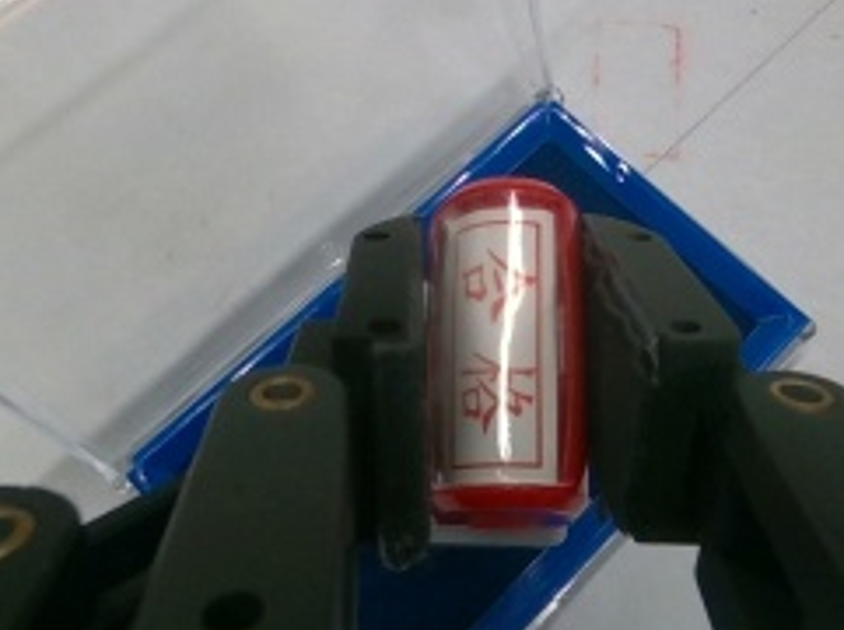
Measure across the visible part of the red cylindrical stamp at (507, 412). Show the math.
True size ≈ 5.1 cm
Edge pixels: (507, 180), (507, 540)
Size in the image = 540 - 180 = 360 px
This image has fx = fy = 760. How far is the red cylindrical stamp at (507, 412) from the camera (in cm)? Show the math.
Distance = focal length · true size / size in the image = 760 · 5.1 / 360 = 10.8 cm
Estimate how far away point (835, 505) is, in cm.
6.4
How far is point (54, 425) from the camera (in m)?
0.18
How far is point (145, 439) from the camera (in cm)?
16.1
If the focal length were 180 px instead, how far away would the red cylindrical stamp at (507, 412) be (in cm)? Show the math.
Distance = focal length · true size / size in the image = 180 · 5.1 / 360 = 2.5 cm
